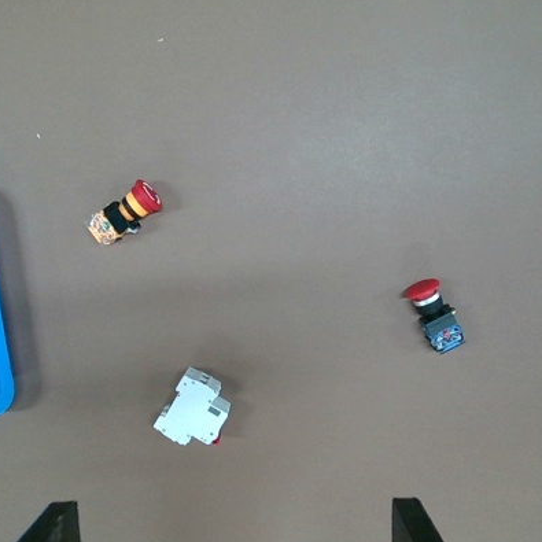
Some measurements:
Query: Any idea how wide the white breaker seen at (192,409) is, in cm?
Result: Looks like 6 centimeters.
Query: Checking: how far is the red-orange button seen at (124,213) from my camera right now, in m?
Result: Close to 0.56 meters.
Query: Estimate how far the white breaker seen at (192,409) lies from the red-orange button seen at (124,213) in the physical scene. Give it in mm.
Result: About 227 millimeters.
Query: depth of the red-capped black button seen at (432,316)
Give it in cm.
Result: About 58 centimeters from the camera.
